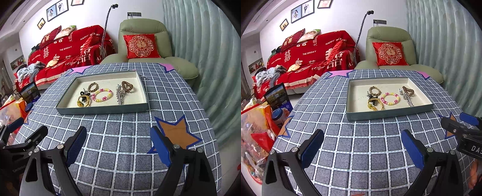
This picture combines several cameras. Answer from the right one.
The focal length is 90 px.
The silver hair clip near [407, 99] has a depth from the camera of 12.5 inches.
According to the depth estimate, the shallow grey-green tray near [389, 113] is 9.8 inches from the camera.
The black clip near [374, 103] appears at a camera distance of 11.7 inches.
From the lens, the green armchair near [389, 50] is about 39.6 inches away.
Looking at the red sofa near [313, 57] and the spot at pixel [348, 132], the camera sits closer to the spot at pixel [348, 132].
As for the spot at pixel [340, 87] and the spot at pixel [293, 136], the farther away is the spot at pixel [340, 87].
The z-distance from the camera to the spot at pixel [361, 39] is 56.6 inches.
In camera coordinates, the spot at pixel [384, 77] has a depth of 16.0 inches.
